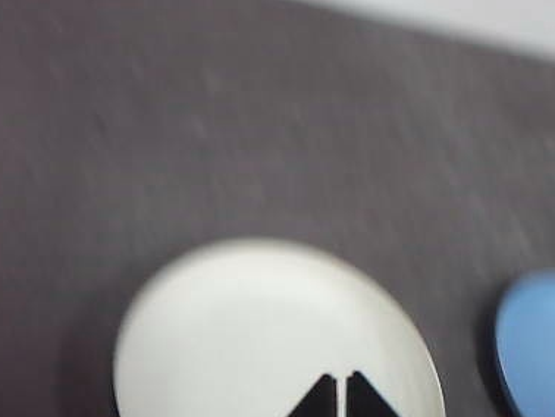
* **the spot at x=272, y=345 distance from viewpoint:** 17 inches
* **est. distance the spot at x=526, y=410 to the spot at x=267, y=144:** 12 inches
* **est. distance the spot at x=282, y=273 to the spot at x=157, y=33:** 11 inches
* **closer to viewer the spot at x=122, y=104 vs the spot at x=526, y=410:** the spot at x=526, y=410
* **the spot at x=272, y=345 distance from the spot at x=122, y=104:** 9 inches
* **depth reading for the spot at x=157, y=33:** 25 inches
